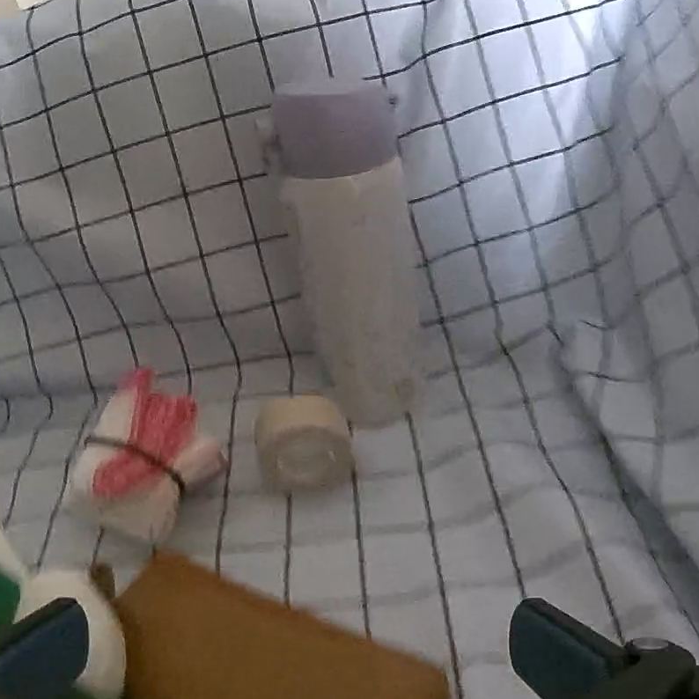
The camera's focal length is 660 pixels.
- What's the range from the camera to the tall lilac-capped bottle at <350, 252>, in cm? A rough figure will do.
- ~31cm
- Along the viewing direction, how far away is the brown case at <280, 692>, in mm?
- ~228mm
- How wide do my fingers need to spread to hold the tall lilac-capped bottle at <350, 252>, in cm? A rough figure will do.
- ~6cm
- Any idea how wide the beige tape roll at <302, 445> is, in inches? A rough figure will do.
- ~2in
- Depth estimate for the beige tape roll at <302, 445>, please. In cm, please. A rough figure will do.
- ~32cm
